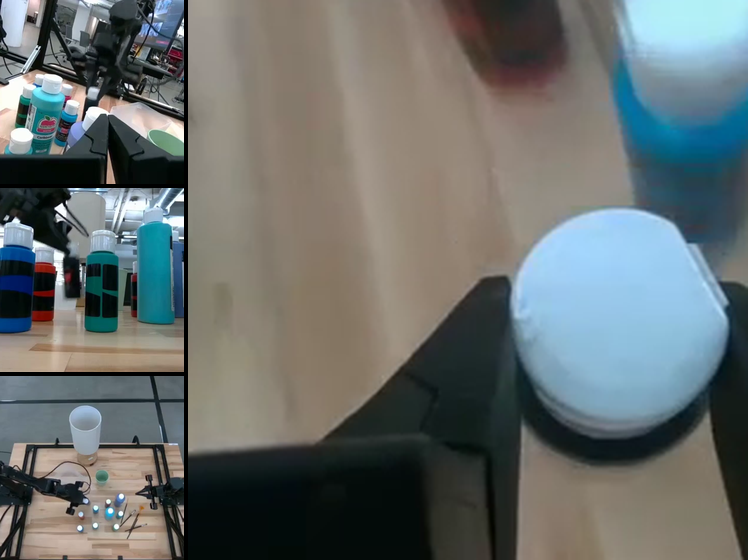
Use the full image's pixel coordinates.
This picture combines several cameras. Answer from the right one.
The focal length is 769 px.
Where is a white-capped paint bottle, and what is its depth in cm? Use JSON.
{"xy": [619, 327], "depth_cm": 9.0}
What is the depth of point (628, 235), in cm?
9.6
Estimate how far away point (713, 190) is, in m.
0.179
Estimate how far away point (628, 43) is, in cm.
14.3
